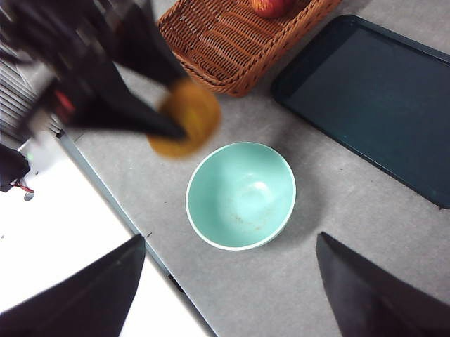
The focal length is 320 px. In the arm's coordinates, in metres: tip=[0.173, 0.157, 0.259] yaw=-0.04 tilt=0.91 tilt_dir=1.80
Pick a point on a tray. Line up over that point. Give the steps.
Tray: pixel (373, 98)
Spot straight below the gripper: (305, 302)
Offset right in the picture ≈ 0.105 m
Offset up in the picture ≈ 0.225 m
Picture right, in the arm's axes = (cos(yaw), sin(yaw)) = (cos(-0.04), sin(-0.04)) = (0.999, -0.040)
Picture up, in the arm's axes = (-sin(yaw), cos(yaw)) = (0.040, 0.999)
Move = offset right · picture right + offset up · picture up = 0.105 · (0.999, -0.040) + 0.225 · (0.040, 0.999) = (0.114, 0.221) m
Target = tip + move = (0.173, 0.157) + (0.114, 0.221) = (0.287, 0.378) m
Length of the move = √(0.114² + 0.221²) = 0.249 m
Lined up before moving (within 0.02 m)? 0.249 ≥ 0.02, so no
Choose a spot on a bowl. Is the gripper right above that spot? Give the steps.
Bowl: pixel (240, 196)
Spot straight below the gripper: (305, 302)
Offset right in the picture ≈ -0.064 m
Offset up in the picture ≈ 0.120 m
Picture right, in the arm's axes = (cos(yaw), sin(yaw)) = (cos(-0.04), sin(-0.04)) = (0.999, -0.040)
Picture up, in the arm's axes = (-sin(yaw), cos(yaw)) = (0.040, 0.999)
Move = offset right · picture right + offset up · picture up = -0.064 · (0.999, -0.040) + 0.120 · (0.040, 0.999) = (-0.059, 0.122) m
Target = tip + move = (0.173, 0.157) + (-0.059, 0.122) = (0.114, 0.279) m
Length of the move = √((-0.059)² + 0.122²) = 0.136 m
Lined up (within 0.02 m)? 0.136 ≥ 0.02, so no
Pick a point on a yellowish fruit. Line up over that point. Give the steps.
Yellowish fruit: pixel (184, 120)
Spot straight below the gripper: (305, 302)
Offset right in the picture ≈ -0.049 m
Offset up in the picture ≈ 0.099 m
Picture right, in the arm's axes = (cos(yaw), sin(yaw)) = (cos(-0.04), sin(-0.04)) = (0.999, -0.040)
Picture up, in the arm's axes = (-sin(yaw), cos(yaw)) = (0.040, 0.999)
Move = offset right · picture right + offset up · picture up = -0.049 · (0.999, -0.040) + 0.099 · (0.040, 0.999) = (-0.045, 0.101) m
Target = tip + move = (0.173, 0.157) + (-0.045, 0.101) = (0.128, 0.258) m
Length of the move = √((-0.045)² + 0.101²) = 0.111 m
Lined up before moving (within 0.02 m)? 0.111 ≥ 0.02, so no
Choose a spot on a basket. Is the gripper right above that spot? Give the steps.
Basket: pixel (226, 43)
Spot straight below the gripper: (305, 302)
Offset right in the picture ≈ -0.079 m
Offset up in the picture ≈ 0.365 m
Picture right, in the arm's axes = (cos(yaw), sin(yaw)) = (cos(-0.04), sin(-0.04)) = (0.999, -0.040)
Picture up, in the arm's axes = (-sin(yaw), cos(yaw)) = (0.040, 0.999)
Move = offset right · picture right + offset up · picture up = -0.079 · (0.999, -0.040) + 0.365 · (0.040, 0.999) = (-0.064, 0.368) m
Target = tip + move = (0.173, 0.157) + (-0.064, 0.368) = (0.109, 0.525) m
Length of the move = √((-0.064)² + 0.368²) = 0.374 m
Lined up (within 0.02 m)? 0.374 ≥ 0.02, so no
